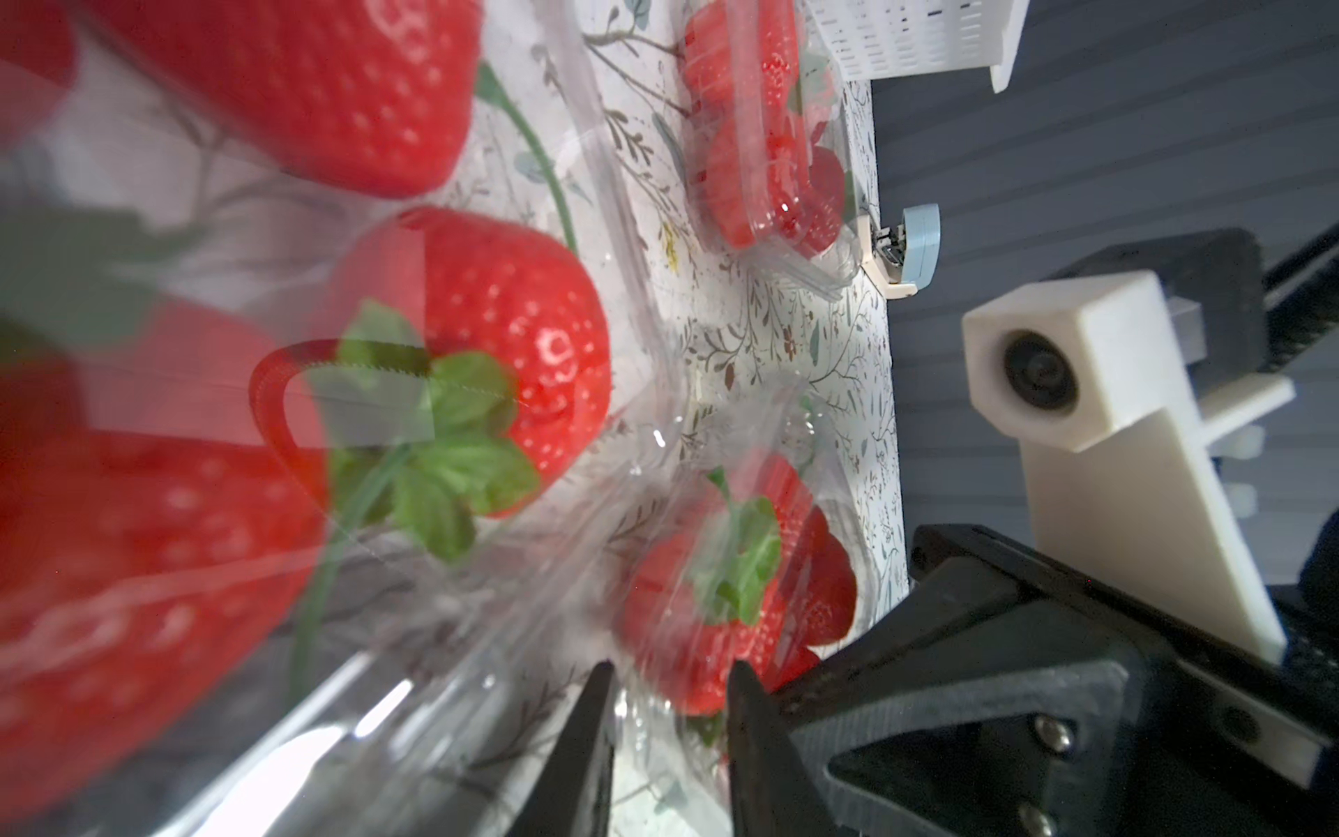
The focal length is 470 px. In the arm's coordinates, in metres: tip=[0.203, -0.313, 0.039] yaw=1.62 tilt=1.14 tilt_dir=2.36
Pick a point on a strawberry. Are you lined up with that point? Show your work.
Strawberry: pixel (341, 82)
Where the gripper would land if it went straight down: (577, 664)
Offset right in the picture: about -0.071 m
Offset up in the picture: about 0.072 m
Picture right, in the arm's axes = (cos(yaw), sin(yaw)) = (cos(1.62), sin(1.62)) = (-0.049, 0.999)
Picture up, in the arm's axes = (-sin(yaw), cos(yaw)) = (-0.999, -0.049)
Move = offset right * picture right + offset up * picture up = -0.071 * (-0.049, 0.999) + 0.072 * (-0.999, -0.049) = (-0.068, -0.074) m
Goal = tip + move = (0.203, -0.313) + (-0.068, -0.074) = (0.135, -0.387) m
Distance to move = sqrt((-0.068)^2 + (-0.074)^2) = 0.100 m
Lined up (within 0.02 m)? 0.100 >= 0.02, so no
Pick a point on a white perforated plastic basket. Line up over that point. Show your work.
White perforated plastic basket: pixel (886, 39)
Where the gripper would land if it went straight down: (577, 664)
Offset right in the picture: about 0.145 m
Offset up in the picture: about 0.256 m
Picture right, in the arm's axes = (cos(yaw), sin(yaw)) = (cos(1.62), sin(1.62)) = (-0.049, 0.999)
Picture up, in the arm's axes = (-sin(yaw), cos(yaw)) = (-0.999, -0.049)
Move = offset right * picture right + offset up * picture up = 0.145 * (-0.049, 0.999) + 0.256 * (-0.999, -0.049) = (-0.263, 0.132) m
Goal = tip + move = (0.203, -0.313) + (-0.263, 0.132) = (-0.060, -0.181) m
Distance to move = sqrt((-0.263)^2 + 0.132^2) = 0.294 m
Lined up already (within 0.02 m)? 0.294 >= 0.02, so no
